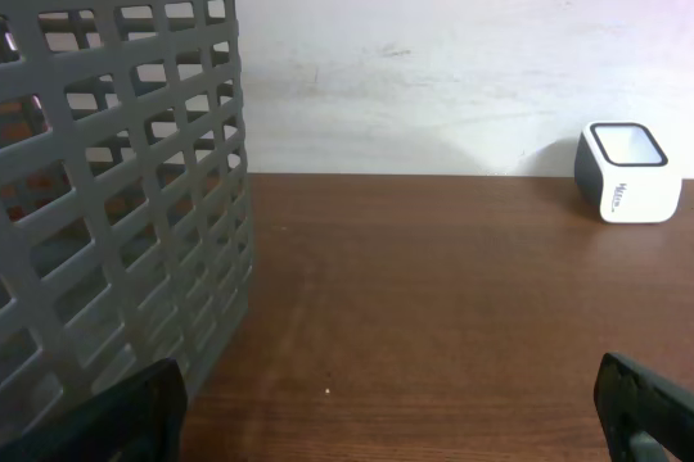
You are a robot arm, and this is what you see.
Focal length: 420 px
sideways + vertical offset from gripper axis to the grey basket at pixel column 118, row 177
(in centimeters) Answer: 10.9 cm to the left, 1.9 cm up
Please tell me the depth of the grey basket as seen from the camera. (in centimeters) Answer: 16.4 cm
